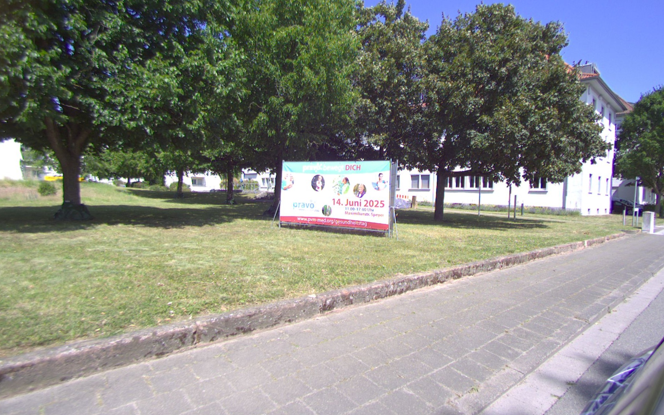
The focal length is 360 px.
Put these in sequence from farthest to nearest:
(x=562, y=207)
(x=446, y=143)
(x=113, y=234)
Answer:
(x=562, y=207), (x=446, y=143), (x=113, y=234)

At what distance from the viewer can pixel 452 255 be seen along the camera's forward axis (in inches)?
272

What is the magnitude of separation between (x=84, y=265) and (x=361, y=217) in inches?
251

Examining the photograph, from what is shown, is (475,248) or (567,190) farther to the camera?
(567,190)

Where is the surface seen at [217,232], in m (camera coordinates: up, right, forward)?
(-0.64, -2.99, 9.43)

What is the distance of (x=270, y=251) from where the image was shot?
6.77 m

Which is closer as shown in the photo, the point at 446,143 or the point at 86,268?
the point at 86,268

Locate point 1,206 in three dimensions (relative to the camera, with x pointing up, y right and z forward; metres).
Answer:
(0.03, -15.20, 16.49)

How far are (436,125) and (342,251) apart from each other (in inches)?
364

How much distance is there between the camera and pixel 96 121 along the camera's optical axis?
9.01m

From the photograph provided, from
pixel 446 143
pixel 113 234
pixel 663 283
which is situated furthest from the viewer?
pixel 446 143

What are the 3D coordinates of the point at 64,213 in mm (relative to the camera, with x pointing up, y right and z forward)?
(-173, -8211, 11017)

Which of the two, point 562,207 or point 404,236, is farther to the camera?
point 562,207

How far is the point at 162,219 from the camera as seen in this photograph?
12.7m

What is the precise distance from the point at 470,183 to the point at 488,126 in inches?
859

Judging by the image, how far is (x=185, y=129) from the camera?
393 inches

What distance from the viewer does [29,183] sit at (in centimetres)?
2764

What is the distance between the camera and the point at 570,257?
8.74 meters

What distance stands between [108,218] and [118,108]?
13.9 feet

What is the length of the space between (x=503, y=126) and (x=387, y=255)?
27.7 feet

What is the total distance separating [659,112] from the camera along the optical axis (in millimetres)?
33146

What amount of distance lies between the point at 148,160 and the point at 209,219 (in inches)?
940

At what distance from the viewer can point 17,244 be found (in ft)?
21.2
